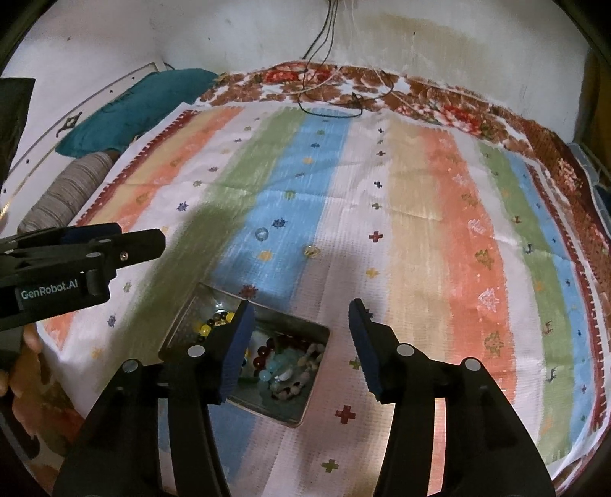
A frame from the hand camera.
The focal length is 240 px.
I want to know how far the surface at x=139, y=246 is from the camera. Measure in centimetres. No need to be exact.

I'd say 11 centimetres.

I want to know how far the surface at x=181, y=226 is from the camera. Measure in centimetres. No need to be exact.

I'd say 35 centimetres.

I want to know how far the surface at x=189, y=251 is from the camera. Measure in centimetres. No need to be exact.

I'd say 32 centimetres.

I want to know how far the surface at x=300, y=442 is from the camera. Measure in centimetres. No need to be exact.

I'd say 17 centimetres.

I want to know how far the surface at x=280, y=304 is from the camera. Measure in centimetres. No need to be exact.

I'd say 27 centimetres.

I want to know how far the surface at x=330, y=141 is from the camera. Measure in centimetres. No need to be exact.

I'd say 48 centimetres.

